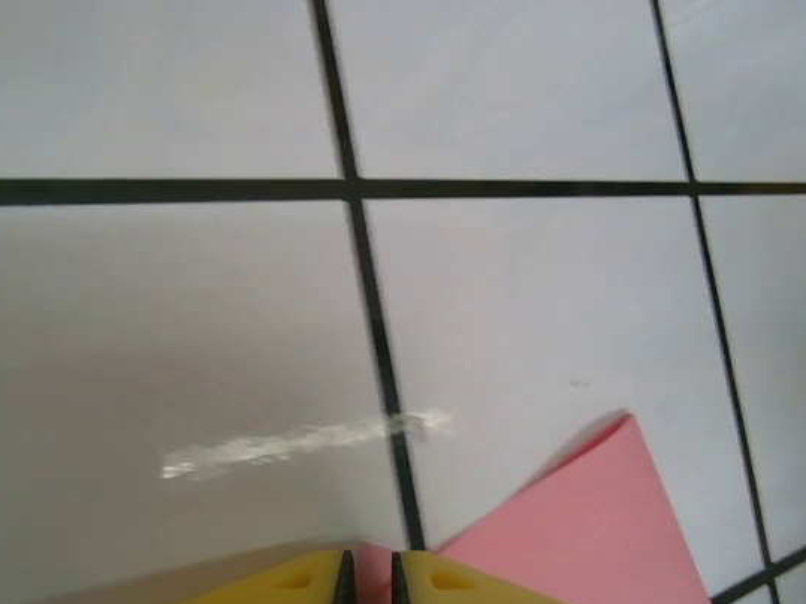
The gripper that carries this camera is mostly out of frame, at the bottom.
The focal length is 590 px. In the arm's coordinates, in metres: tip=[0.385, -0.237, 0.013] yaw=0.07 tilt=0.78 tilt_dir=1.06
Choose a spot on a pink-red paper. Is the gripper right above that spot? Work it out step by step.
Pink-red paper: at (586, 537)
Going straight down, the gripper lands at: (359, 572)
Error right in the image ≈ 0.052 m
Error up in the image ≈ 0.003 m
Image right, in the arm's axes = (cos(yaw), sin(yaw)) = (cos(0.07), sin(0.07)) = (0.998, 0.070)
Image up, in the arm's axes = (-sin(yaw), cos(yaw)) = (-0.070, 0.998)
Move = error right * image right + error up * image up = 0.052 * (0.998, 0.070) + 0.003 * (-0.070, 0.998) = (0.052, 0.007) m
Goal = tip + move = (0.385, -0.237) + (0.052, 0.007) = (0.437, -0.230) m
Length of the move = sqrt(0.052^2 + 0.007^2) = 0.052 m
Lined up (within 0.02 m)? 0.052 >= 0.02, so no
